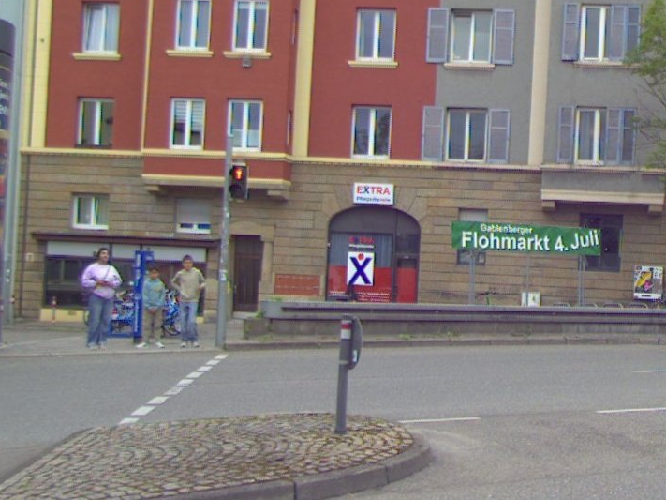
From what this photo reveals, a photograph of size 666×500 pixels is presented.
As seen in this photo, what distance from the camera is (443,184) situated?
31018mm

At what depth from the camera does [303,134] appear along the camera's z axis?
107 feet

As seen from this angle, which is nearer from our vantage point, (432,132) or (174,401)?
(174,401)

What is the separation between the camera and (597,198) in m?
29.5

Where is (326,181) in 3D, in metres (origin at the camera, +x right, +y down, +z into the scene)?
(-0.11, -2.24, 32.19)

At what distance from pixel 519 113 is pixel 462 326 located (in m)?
14.5

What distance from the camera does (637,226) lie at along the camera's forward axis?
95.6ft

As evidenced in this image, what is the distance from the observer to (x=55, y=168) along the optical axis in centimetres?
3493

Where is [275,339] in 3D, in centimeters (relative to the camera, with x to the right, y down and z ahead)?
(-89, 143, 1591)

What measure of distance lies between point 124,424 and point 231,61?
2580 cm

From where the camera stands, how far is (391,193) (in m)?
31.5

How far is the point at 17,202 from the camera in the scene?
3523 centimetres

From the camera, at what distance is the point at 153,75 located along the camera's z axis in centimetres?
3320

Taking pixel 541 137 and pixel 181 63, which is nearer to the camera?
pixel 541 137

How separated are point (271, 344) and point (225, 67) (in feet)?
60.8

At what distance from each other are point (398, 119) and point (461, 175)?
286 cm

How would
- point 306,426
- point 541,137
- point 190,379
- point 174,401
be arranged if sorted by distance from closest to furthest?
point 306,426 < point 174,401 < point 190,379 < point 541,137

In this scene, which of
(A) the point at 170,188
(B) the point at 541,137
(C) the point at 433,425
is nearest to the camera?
(C) the point at 433,425

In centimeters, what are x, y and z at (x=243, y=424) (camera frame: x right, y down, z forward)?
(-68, 133, 758)

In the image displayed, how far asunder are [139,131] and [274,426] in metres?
27.1

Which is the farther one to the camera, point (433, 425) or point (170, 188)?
point (170, 188)

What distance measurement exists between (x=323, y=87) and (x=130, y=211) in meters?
7.90

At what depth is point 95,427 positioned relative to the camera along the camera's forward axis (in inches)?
294
